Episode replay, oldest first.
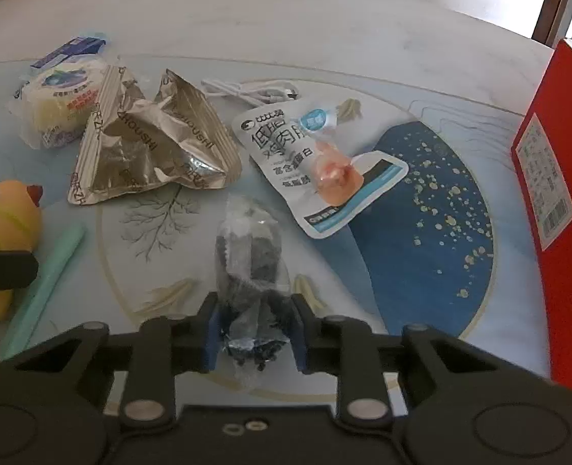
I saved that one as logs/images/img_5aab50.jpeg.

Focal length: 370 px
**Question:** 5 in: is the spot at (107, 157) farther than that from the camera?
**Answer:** yes

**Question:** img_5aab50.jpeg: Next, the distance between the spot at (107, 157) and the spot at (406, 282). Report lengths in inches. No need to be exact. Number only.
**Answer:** 7

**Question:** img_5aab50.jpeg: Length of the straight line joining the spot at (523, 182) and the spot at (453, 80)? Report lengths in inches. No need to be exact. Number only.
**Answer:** 6

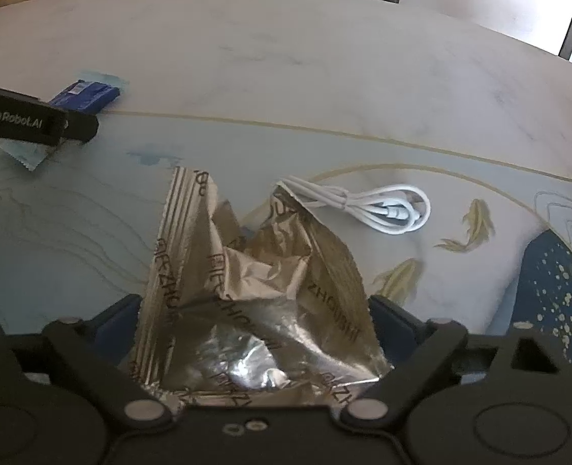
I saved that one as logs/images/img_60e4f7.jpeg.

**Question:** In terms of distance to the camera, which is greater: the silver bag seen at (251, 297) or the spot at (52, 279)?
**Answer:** spot at (52, 279)

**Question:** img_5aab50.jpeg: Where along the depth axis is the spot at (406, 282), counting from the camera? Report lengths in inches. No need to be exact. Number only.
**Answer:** 8

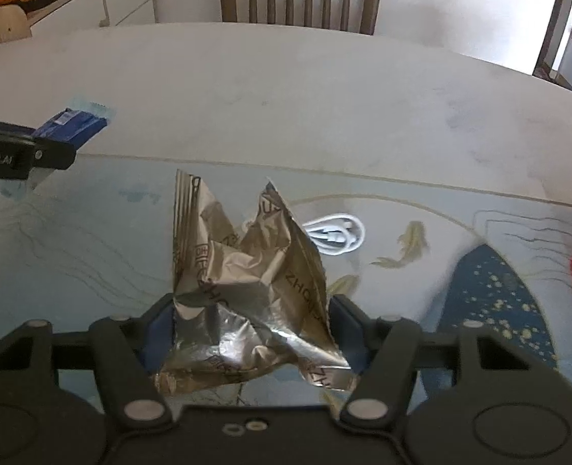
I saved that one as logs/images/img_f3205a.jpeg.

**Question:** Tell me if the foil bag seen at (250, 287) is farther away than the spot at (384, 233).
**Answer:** no

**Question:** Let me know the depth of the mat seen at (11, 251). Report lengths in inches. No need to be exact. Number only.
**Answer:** 9

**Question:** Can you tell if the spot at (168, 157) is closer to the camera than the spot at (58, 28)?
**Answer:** yes

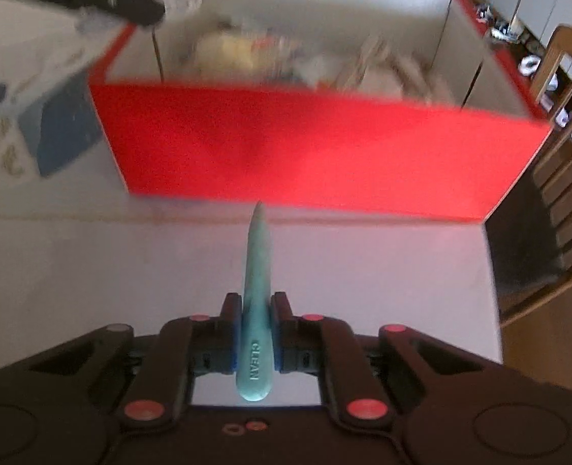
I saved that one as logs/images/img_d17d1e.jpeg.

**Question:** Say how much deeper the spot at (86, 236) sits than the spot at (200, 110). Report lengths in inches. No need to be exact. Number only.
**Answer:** 2

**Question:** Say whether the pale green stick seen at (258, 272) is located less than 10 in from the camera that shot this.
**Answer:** yes

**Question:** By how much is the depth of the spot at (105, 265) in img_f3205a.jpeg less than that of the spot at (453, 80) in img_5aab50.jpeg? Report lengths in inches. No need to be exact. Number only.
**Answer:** 4

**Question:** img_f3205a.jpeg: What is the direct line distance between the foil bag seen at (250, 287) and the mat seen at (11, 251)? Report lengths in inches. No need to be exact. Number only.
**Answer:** 8

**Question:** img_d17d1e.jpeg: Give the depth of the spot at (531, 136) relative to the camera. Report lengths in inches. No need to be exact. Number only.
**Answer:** 8

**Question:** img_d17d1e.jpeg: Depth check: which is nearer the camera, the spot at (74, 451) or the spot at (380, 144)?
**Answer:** spot at (74, 451)

